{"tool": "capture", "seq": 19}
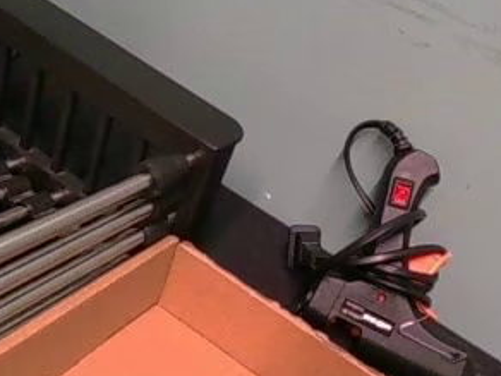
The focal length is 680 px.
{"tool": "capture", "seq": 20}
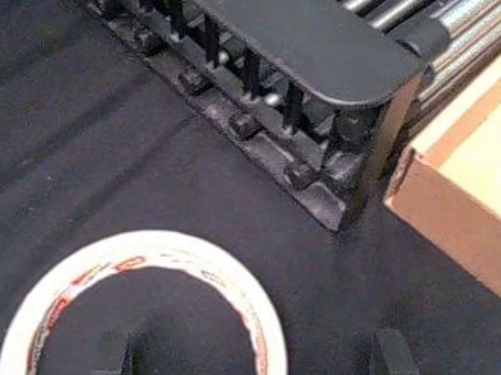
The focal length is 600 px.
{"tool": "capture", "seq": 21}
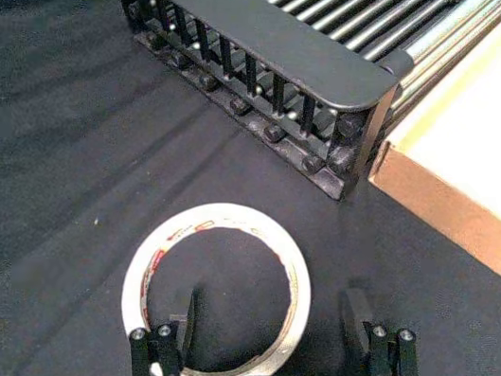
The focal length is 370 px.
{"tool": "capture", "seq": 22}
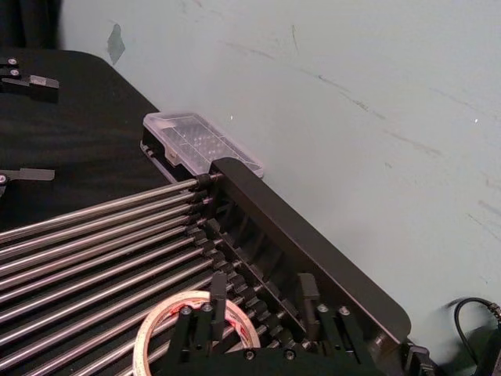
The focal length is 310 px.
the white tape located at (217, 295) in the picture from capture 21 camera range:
19 cm
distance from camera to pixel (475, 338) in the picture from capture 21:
17 cm
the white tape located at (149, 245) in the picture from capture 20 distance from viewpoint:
22 cm
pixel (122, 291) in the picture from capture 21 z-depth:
19 cm
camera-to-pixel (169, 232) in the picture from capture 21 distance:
20 cm
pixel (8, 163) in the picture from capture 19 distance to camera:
36 cm
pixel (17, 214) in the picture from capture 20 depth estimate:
23 cm
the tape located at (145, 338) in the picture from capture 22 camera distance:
21 cm
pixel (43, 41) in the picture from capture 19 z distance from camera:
33 cm
